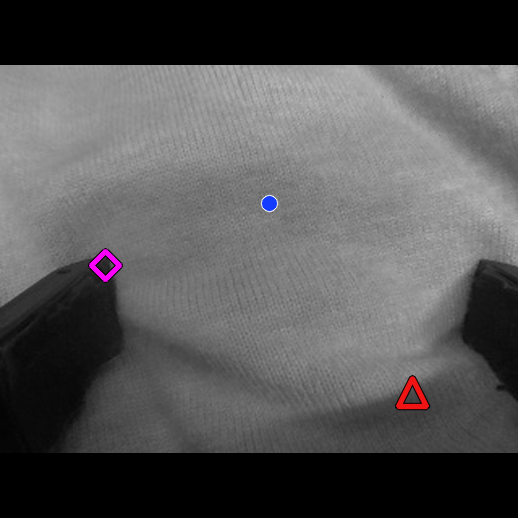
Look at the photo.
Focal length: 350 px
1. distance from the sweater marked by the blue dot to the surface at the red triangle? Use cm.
6.0 cm
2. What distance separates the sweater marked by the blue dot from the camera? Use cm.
9.4 cm
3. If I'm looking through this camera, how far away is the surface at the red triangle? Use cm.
8.6 cm
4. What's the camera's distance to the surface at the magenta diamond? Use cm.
8.8 cm
